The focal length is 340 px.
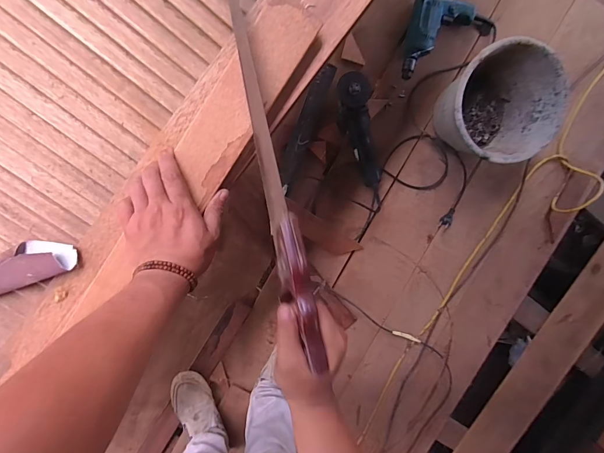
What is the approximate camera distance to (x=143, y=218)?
37.3cm

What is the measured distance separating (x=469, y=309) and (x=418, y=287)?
0.187 metres

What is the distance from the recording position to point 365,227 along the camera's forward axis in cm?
99.0

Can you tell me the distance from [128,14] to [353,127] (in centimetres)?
60.0

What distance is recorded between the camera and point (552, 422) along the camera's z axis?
1.127 m

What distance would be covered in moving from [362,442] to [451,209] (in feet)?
2.573

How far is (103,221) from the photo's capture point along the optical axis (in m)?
0.426

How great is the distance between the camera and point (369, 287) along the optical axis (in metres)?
1.027

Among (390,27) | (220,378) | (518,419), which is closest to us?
(390,27)

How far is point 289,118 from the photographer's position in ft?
2.859

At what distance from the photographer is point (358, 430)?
42.30 inches

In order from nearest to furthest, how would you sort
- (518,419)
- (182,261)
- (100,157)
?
(182,261), (100,157), (518,419)

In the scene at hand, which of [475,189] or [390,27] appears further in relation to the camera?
[475,189]

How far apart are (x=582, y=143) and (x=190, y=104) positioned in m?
1.195

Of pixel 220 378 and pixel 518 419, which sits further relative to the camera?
pixel 518 419

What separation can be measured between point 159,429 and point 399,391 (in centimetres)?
74.5

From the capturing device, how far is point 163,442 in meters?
1.011

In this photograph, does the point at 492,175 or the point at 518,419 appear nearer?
the point at 492,175

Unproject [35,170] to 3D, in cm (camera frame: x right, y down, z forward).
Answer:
(-33.1, -7.0, 41.6)

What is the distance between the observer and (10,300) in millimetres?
437

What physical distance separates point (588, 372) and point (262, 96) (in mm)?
1473

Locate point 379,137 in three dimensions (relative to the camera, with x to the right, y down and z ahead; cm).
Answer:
(21.6, -24.9, 93.9)

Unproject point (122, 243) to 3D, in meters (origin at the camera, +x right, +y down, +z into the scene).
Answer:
(-0.215, 0.020, 0.402)
